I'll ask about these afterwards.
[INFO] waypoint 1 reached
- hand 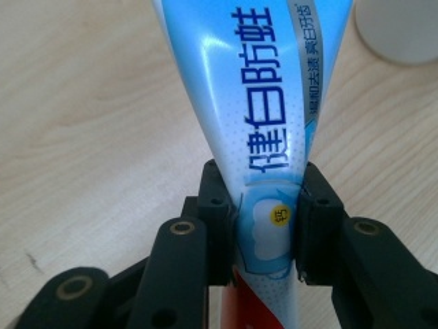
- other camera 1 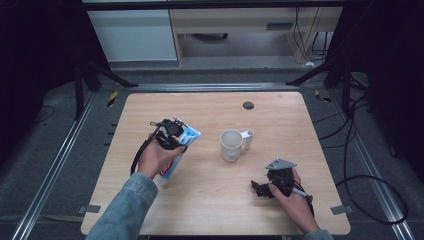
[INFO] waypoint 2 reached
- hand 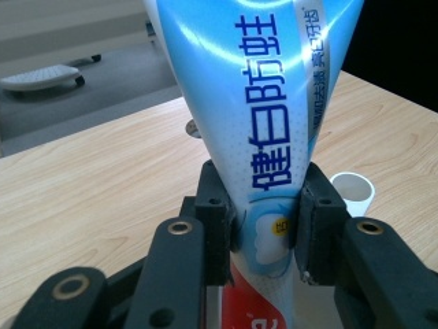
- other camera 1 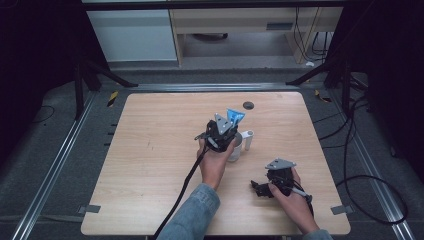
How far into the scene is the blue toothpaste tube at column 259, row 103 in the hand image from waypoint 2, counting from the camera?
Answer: 3.0 inches
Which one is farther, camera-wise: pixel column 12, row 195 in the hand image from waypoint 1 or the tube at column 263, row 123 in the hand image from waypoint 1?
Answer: pixel column 12, row 195 in the hand image from waypoint 1
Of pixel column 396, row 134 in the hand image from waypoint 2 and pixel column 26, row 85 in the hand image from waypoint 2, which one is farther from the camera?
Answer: pixel column 26, row 85 in the hand image from waypoint 2
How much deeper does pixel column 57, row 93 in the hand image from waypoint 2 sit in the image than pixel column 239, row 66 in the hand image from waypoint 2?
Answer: 67.1 inches
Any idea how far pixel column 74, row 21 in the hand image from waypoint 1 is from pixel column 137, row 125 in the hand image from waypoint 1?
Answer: 3.6 inches
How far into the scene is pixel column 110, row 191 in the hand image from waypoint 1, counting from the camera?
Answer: 7.7 inches
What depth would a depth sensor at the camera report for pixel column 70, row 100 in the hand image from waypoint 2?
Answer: 67.1 inches
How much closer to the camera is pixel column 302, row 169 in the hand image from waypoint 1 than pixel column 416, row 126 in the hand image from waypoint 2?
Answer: 10.2 inches
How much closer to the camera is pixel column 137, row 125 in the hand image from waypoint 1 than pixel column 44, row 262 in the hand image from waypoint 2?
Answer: 1.7 inches
